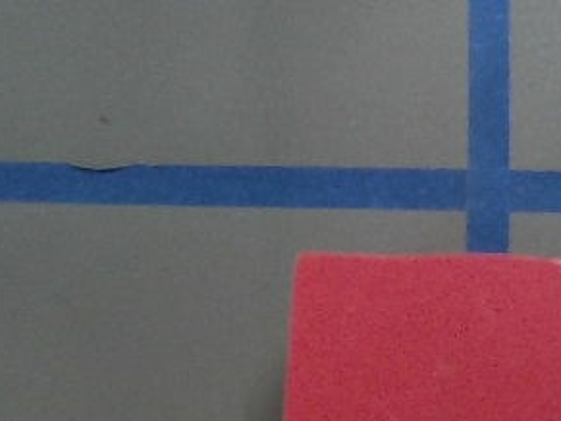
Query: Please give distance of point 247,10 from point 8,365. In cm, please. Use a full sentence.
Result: The distance from point 247,10 to point 8,365 is 10.4 cm.
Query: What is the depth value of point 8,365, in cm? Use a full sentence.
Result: Point 8,365 is at a depth of 22.3 cm.
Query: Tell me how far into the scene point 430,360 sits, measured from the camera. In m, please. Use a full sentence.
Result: The depth of point 430,360 is 0.152 m.
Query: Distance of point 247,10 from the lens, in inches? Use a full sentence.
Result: Looking through the camera, point 247,10 is about 8.9 in away.
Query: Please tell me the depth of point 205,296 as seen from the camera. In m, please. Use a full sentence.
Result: The depth of point 205,296 is 0.216 m.
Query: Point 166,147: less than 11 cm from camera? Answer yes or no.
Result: No
